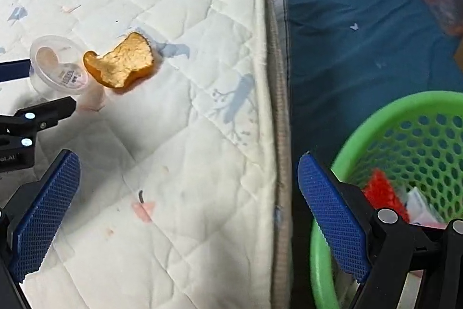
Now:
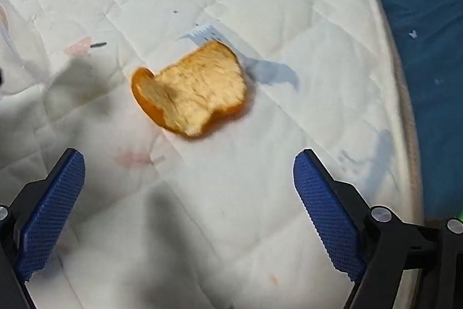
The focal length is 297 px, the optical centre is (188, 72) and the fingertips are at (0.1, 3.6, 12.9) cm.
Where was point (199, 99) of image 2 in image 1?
[126, 70]
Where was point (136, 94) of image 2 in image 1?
[85, 64]
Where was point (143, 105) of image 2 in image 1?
[89, 69]
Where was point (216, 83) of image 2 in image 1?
[136, 59]
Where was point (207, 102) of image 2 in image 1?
[129, 69]
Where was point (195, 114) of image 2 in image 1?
[121, 76]
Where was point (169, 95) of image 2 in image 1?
[108, 68]
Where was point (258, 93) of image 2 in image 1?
[164, 62]
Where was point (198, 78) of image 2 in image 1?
[126, 57]
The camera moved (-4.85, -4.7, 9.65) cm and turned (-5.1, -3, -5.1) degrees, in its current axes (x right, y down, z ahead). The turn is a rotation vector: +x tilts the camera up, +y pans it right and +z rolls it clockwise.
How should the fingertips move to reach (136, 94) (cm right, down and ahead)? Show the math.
Same point in image 1: (85, 64)
Lens distortion: small
Corrected for the turn = (85, 64) rotated by (5.1, 3, 5.1) degrees = (104, 29)
Parallax in y = 29 - 94 = -65 px
Pixels from centre = 29 - 72 = -43 px
Depth = (focal length · move down - pixels from centre · move ahead) / parallax = (297 · (-4.7) - (-43) · 9.65) / (-65) = (-1395.9 - (-414.95)) / (-65) = -980.95 / (-65) = 15.1 cm
Right of the camera = (x - centre x) · depth / focal length = (136 - 188) · 15.1 / 297 = -2.6 cm
Down from the camera = (y - centre y) · depth / focal length = (94 - 72) · 15.1 / 297 = 1.1 cm
Offset = (right, down, depth) - fingertips = (-2.6, 1.1, 15.1) - (0.1, 3.6, 12.9) = (-2.7, -2.5, 2.2) cm
Between the fingers? no
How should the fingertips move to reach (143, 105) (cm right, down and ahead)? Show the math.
Same point in image 1: (89, 69)
Lens distortion: small
Corrected for the turn = (89, 69) rotated by (5.1, 3, 5.1) degrees = (107, 35)
Parallax in y = 35 - 105 = -70 px
Pixels from centre = 35 - 72 = -37 px
Depth = (focal length · move down - pixels from centre · move ahead) / parallax = (297 · (-4.7) - (-37) · 9.65) / (-70) = (-1395.9 - (-357.05)) / (-70) = -1038.85 / (-70) = 14.8 cm
Right of the camera = (x - centre x) · depth / focal length = (143 - 188) · 14.8 / 297 = -2.2 cm
Down from the camera = (y - centre y) · depth / focal length = (105 - 72) · 14.8 / 297 = 1.6 cm
Offset = (right, down, depth) - fingertips = (-2.2, 1.6, 14.8) - (0.1, 3.6, 12.9) = (-2.3, -2.0, 1.9) cm
Between the fingers? no
